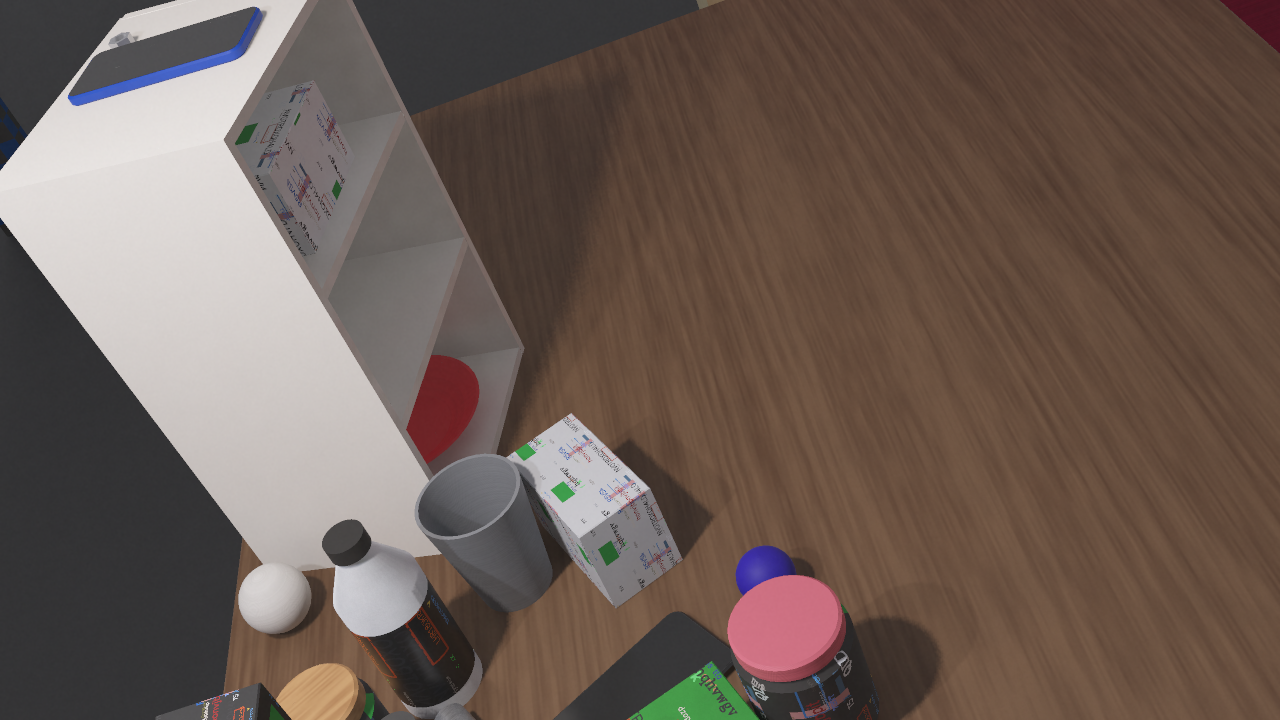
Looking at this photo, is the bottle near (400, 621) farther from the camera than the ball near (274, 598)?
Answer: No
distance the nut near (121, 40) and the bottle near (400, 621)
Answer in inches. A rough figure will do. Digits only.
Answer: 19
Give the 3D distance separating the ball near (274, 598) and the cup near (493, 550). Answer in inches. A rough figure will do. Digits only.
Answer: 8
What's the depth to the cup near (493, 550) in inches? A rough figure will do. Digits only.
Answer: 39
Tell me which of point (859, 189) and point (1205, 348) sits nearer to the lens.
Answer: point (1205, 348)
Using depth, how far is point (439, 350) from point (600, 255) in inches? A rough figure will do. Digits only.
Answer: 7
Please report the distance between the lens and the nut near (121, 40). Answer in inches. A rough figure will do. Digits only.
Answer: 41
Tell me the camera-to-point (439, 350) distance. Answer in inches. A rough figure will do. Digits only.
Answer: 51
